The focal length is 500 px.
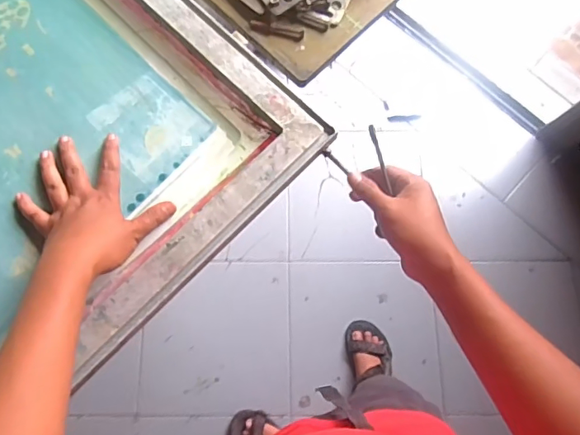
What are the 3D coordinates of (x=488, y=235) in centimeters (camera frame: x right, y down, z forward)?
(56.7, 5.0, 145.2)

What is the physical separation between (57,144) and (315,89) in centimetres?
110.7

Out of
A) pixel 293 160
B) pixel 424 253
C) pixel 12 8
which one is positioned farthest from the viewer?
pixel 12 8

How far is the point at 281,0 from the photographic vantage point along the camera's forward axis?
54.9 centimetres

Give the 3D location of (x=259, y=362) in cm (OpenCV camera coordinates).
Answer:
(-8.3, 38.6, 136.5)

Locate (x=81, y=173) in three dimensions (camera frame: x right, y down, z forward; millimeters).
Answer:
(-212, -45, 503)

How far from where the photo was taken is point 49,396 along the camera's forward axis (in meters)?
0.340

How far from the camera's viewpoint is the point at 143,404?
1362 millimetres

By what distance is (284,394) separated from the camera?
1333mm

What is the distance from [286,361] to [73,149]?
3.231ft

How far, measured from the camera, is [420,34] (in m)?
1.570

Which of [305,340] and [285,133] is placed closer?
[285,133]

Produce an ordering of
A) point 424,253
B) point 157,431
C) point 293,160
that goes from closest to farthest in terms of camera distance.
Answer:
point 424,253 < point 293,160 < point 157,431

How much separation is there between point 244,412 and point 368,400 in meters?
0.721

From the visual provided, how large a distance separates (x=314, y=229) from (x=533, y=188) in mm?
716

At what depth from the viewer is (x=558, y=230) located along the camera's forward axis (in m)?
1.614

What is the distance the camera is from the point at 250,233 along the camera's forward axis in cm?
141.9

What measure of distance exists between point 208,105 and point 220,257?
91.8 cm

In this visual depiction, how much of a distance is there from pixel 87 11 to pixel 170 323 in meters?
0.994

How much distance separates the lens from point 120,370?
54.43 inches

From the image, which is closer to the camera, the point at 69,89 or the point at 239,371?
the point at 69,89

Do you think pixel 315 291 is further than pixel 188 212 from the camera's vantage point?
Yes

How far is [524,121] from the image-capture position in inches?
60.11
